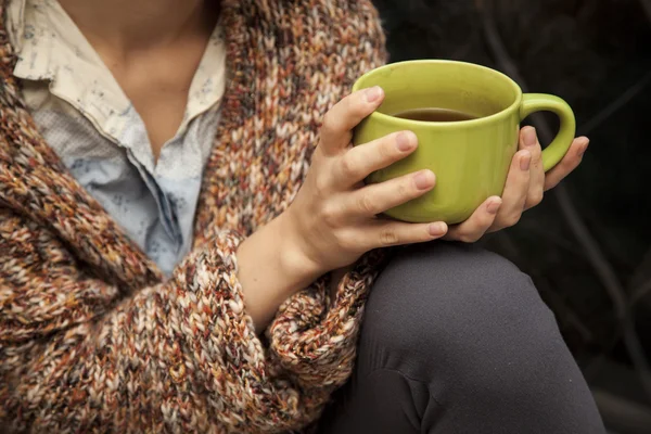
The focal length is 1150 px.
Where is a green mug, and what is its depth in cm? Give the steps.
Pixel: (459, 140)
Edge pixels: (357, 127), (572, 140)
Size in the image = sqrt((572 - 357)^2 + (140 - 127)^2) = 215 px
Actual size ≈ 14.3 cm
Distance from the camera = focal length * actual size / size in the image = 1150 * 14.3 / 215 = 76.5 cm
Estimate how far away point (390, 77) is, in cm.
80.5
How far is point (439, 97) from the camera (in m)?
0.827
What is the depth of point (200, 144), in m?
1.001
